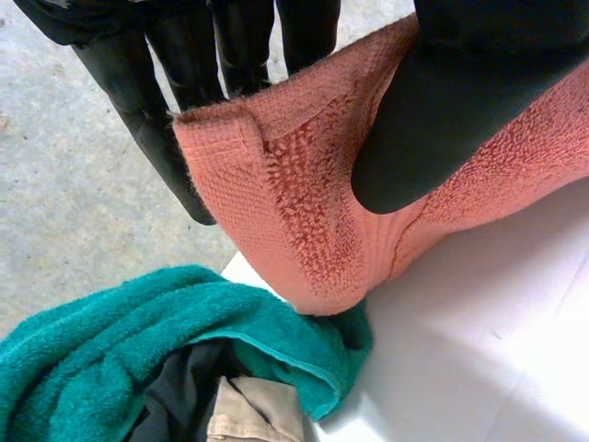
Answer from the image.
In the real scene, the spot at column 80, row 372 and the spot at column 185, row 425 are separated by 8.3 cm, point to point.
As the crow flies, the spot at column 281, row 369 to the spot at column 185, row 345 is 7.5 cm.
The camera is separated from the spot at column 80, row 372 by 24.1 cm.
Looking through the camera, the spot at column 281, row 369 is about 28.0 cm away.
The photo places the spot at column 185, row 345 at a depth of 26.9 cm.
